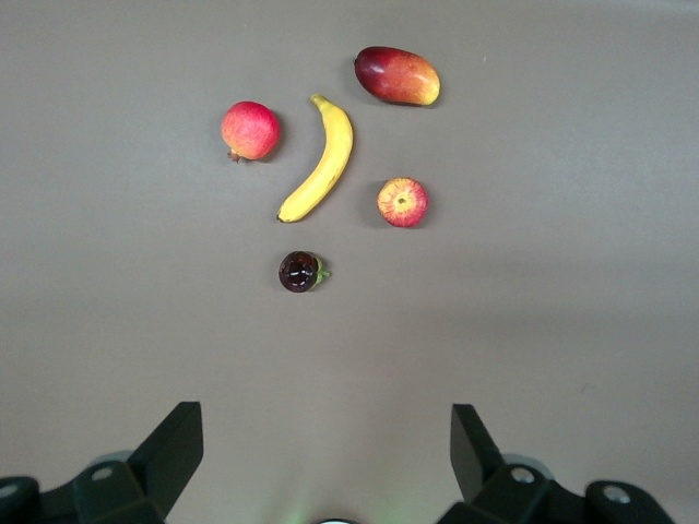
The overall length of the larger plain red fruit @ 397,75 works out to 12 centimetres.
As far as I can tell, the banana is 61 centimetres from the camera.
In camera coordinates, the larger plain red fruit @ 397,75 has a depth of 56 centimetres.
